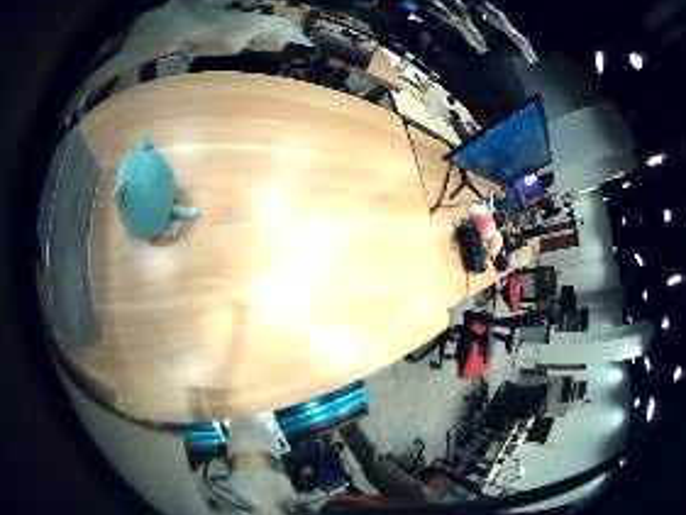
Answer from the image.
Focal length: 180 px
Which one is closer to the lens, the point at (335, 401) or the point at (396, 125), in this image?
Answer: the point at (335, 401)
Which is nearest the camera out of the point at (445, 120) and the point at (299, 159)?
Answer: The nearer one is the point at (299, 159).
distance from camera to the wooden table at (325, 242)? No need to be exact.
Answer: About 14 in.
